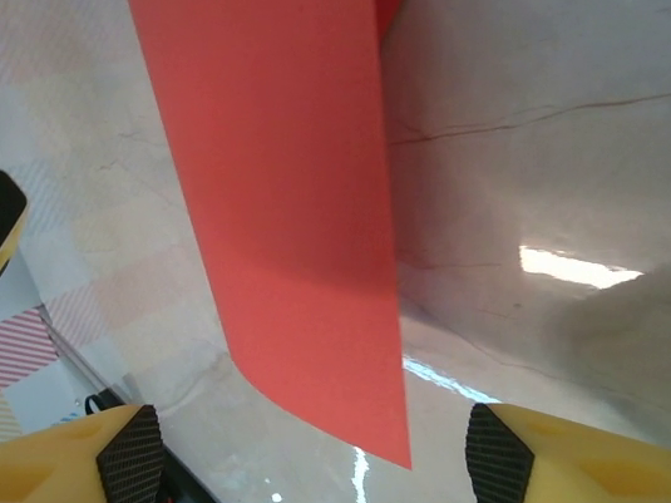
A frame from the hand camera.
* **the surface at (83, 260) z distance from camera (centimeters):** 34
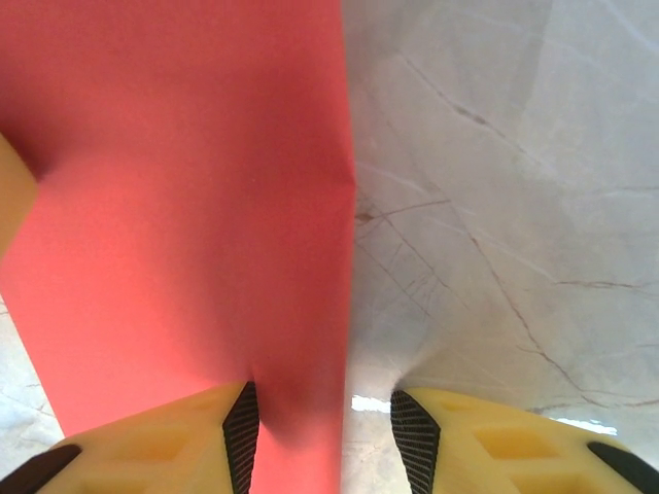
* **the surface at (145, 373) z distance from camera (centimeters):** 10
